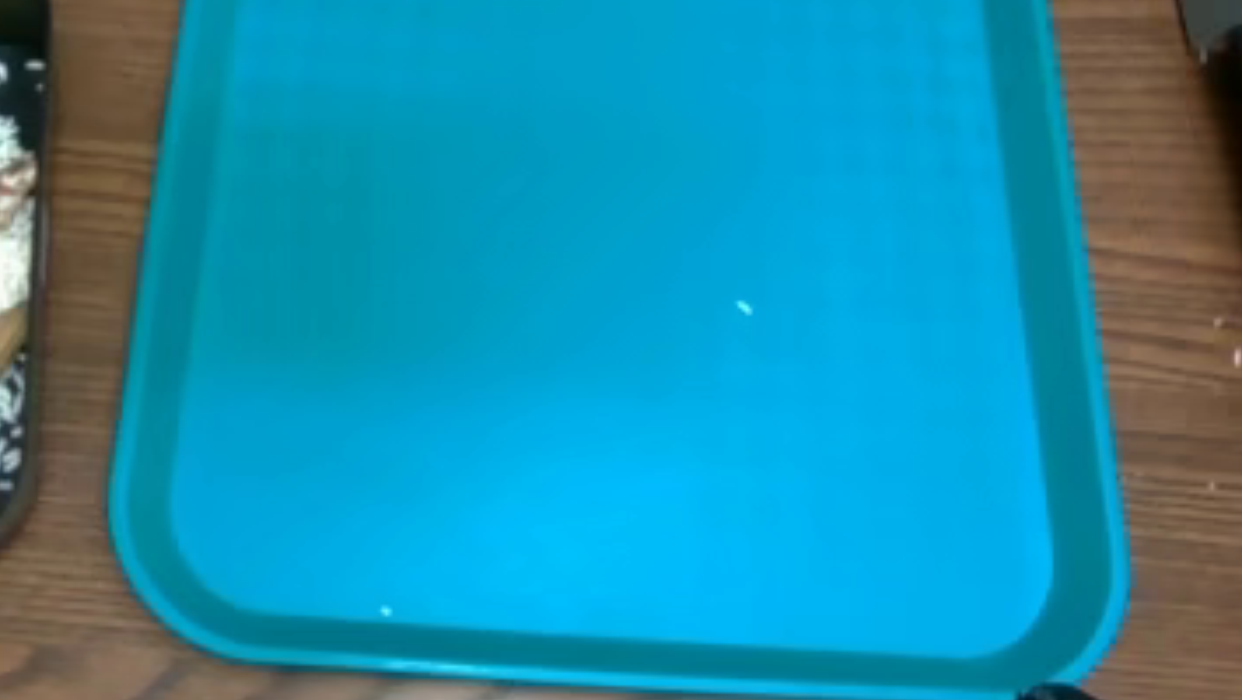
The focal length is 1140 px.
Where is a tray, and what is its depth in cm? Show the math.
Pixel: (617, 379)
Edges: (155, 199), (1072, 199)
Size in pixels = 1072 - 155 = 917 px
Actual size: about 30.3 cm
Depth = focal length * actual size / size in pixels = 1140 * 30.3 / 917 = 37.7 cm
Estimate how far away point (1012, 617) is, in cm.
34.6
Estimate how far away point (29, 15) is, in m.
0.361
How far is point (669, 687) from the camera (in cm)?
31.4
